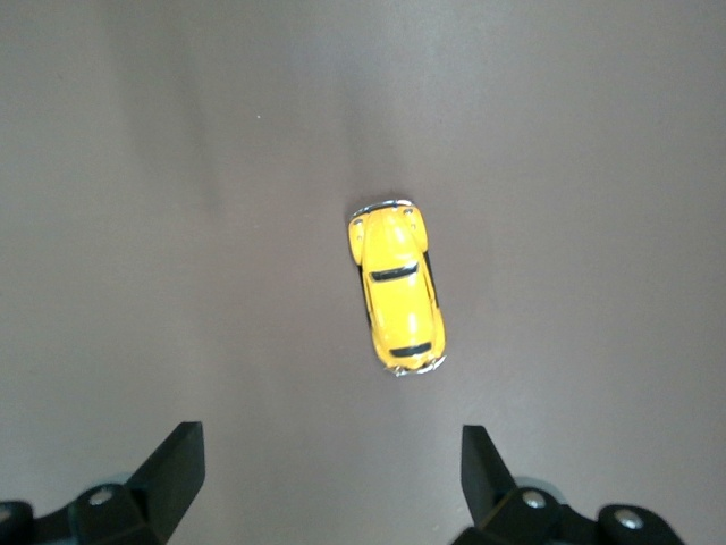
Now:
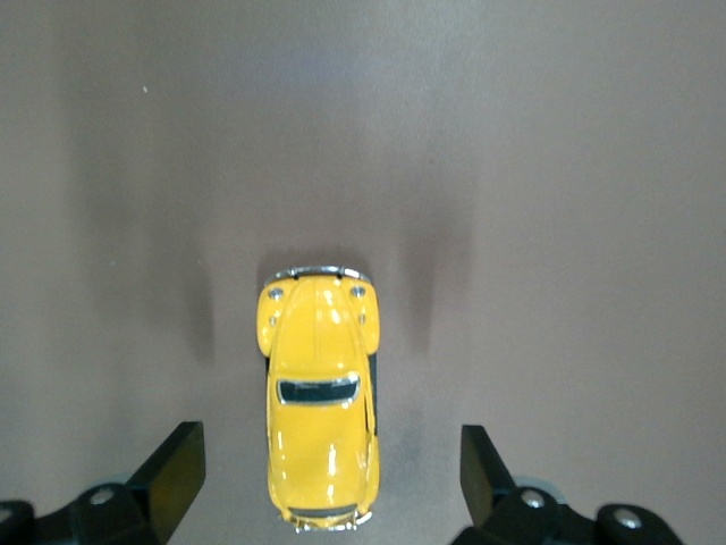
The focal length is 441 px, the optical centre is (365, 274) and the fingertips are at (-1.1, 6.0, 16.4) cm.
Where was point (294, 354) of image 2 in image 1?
[376, 255]
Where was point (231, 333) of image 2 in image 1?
[334, 256]
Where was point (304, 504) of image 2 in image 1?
[398, 345]
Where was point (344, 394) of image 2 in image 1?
[410, 271]
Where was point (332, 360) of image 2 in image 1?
[399, 254]
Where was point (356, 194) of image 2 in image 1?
[396, 153]
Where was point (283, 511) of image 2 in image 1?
[386, 361]
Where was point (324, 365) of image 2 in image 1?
[395, 258]
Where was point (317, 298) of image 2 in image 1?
[383, 220]
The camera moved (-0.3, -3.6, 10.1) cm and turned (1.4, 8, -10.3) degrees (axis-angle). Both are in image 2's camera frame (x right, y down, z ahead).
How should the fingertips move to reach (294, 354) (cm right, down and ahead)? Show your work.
Match in image 1: (376, 255)
Lens distortion: small
Without the rotation = (376, 255) rotated by (-1.4, -8, 10.3) degrees = (317, 262)
Disparity in y = 262 - 354 = -92 px
Pixels from centre = 262 - 274 = -12 px
Depth = (focal length * move down - pixels from centre * move ahead) / disparity = (441 * (-3.6) - (-12) * 10.1) / (-92) = (-1587.6 - (-121.2)) / (-92) = -1466.4 / (-92) = 15.9 cm
Right of the camera = (x - centre x) * depth / focal length = (294 - 365) * 15.9 / 441 = -2.6 cm
Down from the camera = (y - centre y) * depth / focal length = (354 - 274) * 15.9 / 441 = 2.9 cm
Offset = (right, down, depth) - fingertips = (-2.6, 2.9, 15.9) - (-1.1, 6.0, 16.4) = (-1.5, -3.1, -0.5) cm
If I closed now, would that point be between the fingertips? no
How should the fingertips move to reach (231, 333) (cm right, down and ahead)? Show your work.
Match in image 1: (334, 256)
Lens distortion: small
Without the rotation = (334, 256) rotated by (-1.4, -8, 10.3) degrees = (274, 256)
Disparity in y = 256 - 333 = -77 px
Pixels from centre = 256 - 274 = -18 px
Depth = (focal length * move down - pixels from centre * move ahead) / disparity = (441 * (-3.6) - (-18) * 10.1) / (-77) = (-1587.6 - (-181.8)) / (-77) = -1405.8 / (-77) = 18.3 cm
Right of the camera = (x - centre x) * depth / focal length = (231 - 365) * 18.3 / 441 = -5.6 cm
Down from the camera = (y - centre y) * depth / focal length = (333 - 274) * 18.3 / 441 = 2.4 cm
Offset = (right, down, depth) - fingertips = (-5.6, 2.4, 18.3) - (-1.1, 6.0, 16.4) = (-4.5, -3.6, 1.9) cm
If I closed now, would that point be between the fingertips? no
